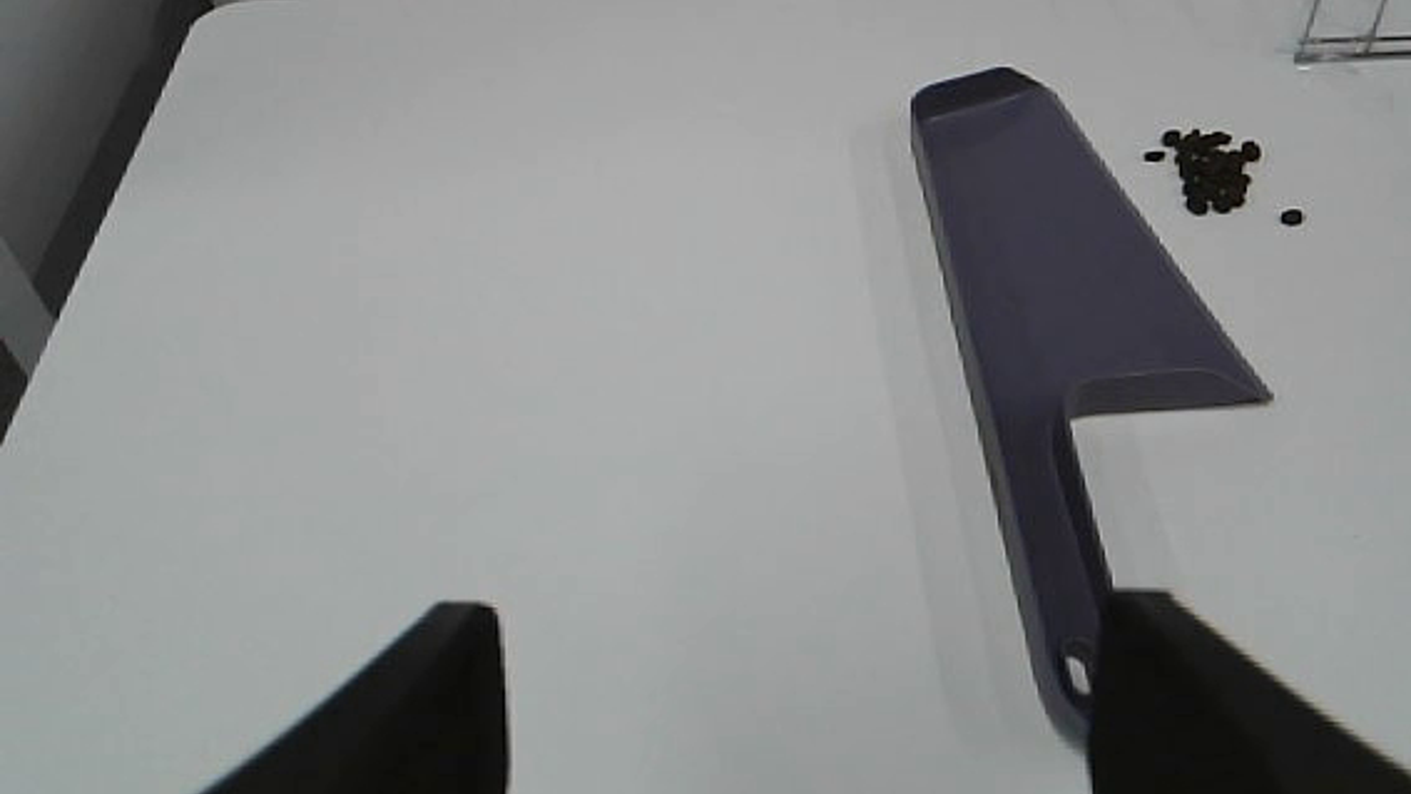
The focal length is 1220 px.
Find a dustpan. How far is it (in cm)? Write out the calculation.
Pixel: (1068, 317)
Edge pixels: (980, 422), (1246, 361)
Size in pixels = √((1246 − 980)² + (422 − 361)²) = 273 px
Actual size ≈ 11.4 cm
Distance from the camera = focal length × actual size ÷ size in pixels = 1220 × 11.4 ÷ 273 = 50.9 cm
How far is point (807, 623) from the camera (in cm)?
41.5
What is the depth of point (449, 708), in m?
0.102
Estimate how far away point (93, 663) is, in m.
0.410
